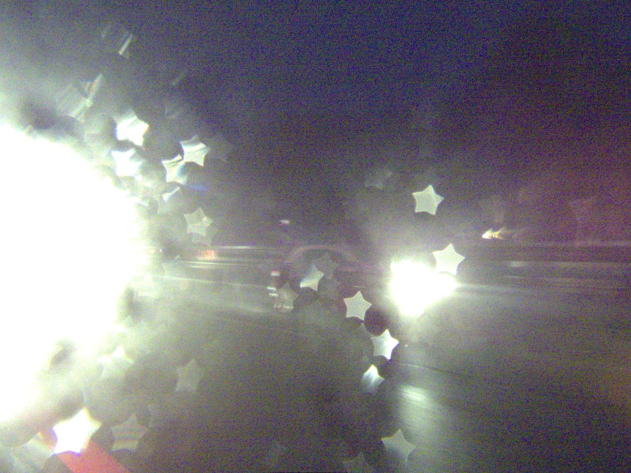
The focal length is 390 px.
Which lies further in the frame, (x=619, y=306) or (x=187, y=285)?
(x=187, y=285)

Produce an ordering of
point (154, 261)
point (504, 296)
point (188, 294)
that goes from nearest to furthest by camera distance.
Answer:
point (504, 296)
point (188, 294)
point (154, 261)

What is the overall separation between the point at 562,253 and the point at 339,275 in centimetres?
653

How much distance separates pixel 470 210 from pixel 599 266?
2495 cm

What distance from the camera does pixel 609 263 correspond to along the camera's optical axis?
7963mm

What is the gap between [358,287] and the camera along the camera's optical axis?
7712 mm

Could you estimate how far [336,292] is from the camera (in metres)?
7.51

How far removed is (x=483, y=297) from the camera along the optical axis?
31.0ft

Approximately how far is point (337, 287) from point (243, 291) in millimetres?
2424

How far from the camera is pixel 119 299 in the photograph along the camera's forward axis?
35.3ft

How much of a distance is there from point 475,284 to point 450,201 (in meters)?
31.5

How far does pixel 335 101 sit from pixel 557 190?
39.1 metres

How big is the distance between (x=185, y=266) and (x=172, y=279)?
3.20 feet

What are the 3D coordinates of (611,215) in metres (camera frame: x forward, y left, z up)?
(23.61, -17.56, 1.21)

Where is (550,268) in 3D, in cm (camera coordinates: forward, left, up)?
(857, -506, -68)

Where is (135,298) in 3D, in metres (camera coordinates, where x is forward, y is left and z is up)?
(10.99, 5.08, -1.68)

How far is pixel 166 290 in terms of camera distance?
1219 cm

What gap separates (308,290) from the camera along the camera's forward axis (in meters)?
7.46

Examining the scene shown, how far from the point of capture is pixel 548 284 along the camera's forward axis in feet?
27.8

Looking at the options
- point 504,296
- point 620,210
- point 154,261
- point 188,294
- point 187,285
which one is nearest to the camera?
point 504,296

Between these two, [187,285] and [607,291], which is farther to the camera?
[187,285]

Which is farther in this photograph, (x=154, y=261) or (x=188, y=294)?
(x=154, y=261)

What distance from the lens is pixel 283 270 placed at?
806 cm
